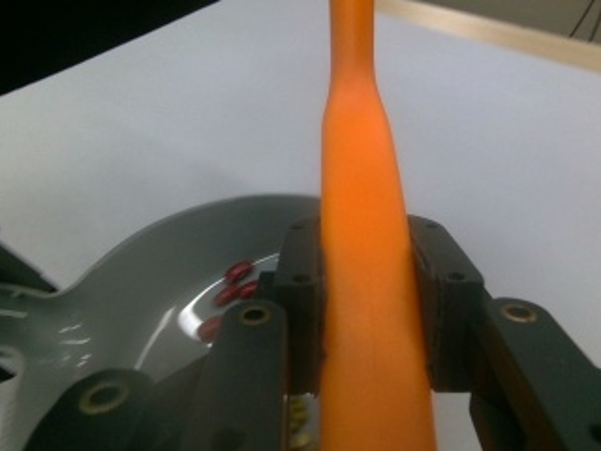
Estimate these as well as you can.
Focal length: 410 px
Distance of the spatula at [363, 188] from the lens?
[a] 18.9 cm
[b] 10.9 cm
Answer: [b] 10.9 cm
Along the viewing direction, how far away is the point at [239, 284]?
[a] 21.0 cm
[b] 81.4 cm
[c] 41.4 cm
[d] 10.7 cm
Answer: [a] 21.0 cm
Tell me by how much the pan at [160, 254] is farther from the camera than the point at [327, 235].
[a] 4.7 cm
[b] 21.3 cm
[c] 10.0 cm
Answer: [c] 10.0 cm
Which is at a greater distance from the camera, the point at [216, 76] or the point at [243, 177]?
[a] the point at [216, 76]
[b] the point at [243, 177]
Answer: [a] the point at [216, 76]
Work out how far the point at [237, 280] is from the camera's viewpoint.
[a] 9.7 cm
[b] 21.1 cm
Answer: [b] 21.1 cm
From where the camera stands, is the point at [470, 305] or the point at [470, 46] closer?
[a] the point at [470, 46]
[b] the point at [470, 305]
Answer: [b] the point at [470, 305]
